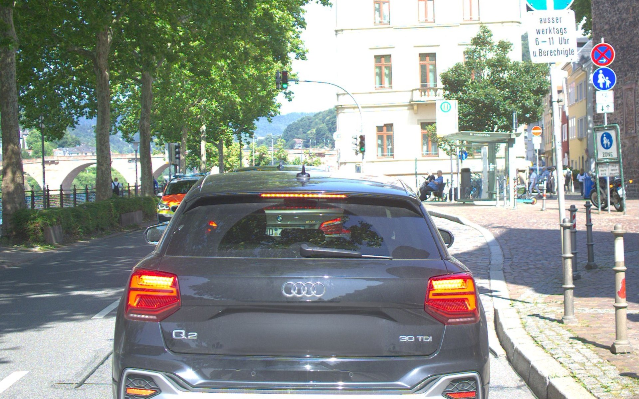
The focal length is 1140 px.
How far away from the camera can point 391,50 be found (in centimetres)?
6882

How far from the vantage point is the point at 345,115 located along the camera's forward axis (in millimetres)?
68855

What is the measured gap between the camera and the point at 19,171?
27324 mm

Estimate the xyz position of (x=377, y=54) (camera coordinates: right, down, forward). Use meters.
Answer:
(3.64, -8.50, 68.96)

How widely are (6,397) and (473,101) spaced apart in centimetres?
3766

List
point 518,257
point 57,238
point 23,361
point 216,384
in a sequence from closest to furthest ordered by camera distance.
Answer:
point 216,384 → point 23,361 → point 518,257 → point 57,238

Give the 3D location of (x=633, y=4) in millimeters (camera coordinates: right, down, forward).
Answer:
(14289, -8604, 51590)

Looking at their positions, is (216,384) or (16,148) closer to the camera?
(216,384)

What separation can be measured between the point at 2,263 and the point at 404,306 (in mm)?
17164

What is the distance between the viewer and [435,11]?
68700 mm

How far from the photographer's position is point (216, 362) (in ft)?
16.1

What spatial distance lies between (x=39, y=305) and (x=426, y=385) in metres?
9.63

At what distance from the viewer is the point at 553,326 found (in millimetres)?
9642

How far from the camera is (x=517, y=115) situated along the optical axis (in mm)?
43325

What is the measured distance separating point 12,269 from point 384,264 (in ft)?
54.4

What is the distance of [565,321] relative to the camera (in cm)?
998

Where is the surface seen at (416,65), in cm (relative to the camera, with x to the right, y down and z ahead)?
(598, -780, 6864)

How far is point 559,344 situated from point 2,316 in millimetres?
6615

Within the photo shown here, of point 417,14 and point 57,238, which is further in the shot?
point 417,14

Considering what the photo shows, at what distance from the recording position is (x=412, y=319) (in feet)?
16.2

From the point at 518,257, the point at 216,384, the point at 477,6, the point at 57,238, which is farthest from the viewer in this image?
the point at 477,6

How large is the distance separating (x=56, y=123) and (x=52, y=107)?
4.39 meters
